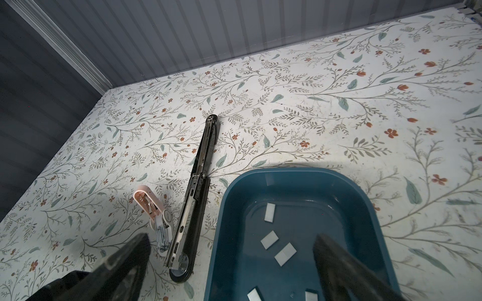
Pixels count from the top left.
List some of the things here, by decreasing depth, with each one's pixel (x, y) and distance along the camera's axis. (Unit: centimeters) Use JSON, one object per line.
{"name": "pink stapler", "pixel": [161, 219], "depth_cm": 28.9}
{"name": "white rectangular block", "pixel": [270, 207], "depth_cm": 25.4}
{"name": "blue plastic bin", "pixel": [269, 220], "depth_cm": 24.5}
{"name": "black long-arm stapler", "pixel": [180, 256], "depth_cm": 24.0}
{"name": "white rectangular block", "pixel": [271, 238], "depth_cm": 23.2}
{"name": "white rectangular block", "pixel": [289, 250], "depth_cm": 21.7}

